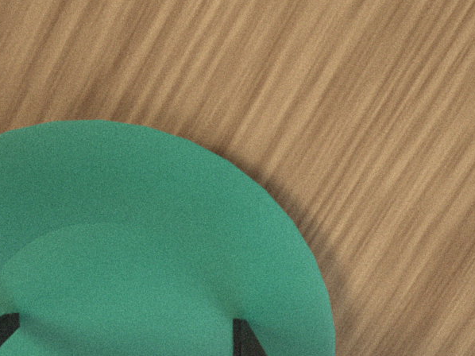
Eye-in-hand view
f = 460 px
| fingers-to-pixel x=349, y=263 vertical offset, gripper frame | Up 18 millimeters. |
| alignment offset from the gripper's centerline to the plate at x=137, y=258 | Right 4 millimeters and up 22 millimeters. |
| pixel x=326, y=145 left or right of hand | Right. |
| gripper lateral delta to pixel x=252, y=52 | Right 43 millimeters. |
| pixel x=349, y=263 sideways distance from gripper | Right 79 millimeters. |
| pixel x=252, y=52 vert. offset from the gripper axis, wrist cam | Up 91 millimeters. |
